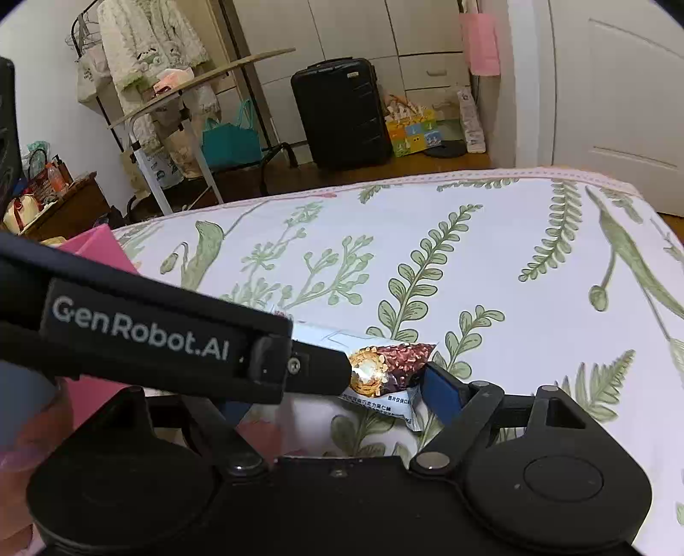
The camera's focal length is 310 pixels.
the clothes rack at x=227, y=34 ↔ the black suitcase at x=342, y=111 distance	79.5 cm
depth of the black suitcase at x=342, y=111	123.4 cm
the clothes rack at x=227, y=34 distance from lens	114.9 cm
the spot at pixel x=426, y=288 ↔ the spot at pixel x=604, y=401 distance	13.4 cm
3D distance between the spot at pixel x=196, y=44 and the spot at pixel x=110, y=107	68.1 cm
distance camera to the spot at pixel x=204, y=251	32.3 cm
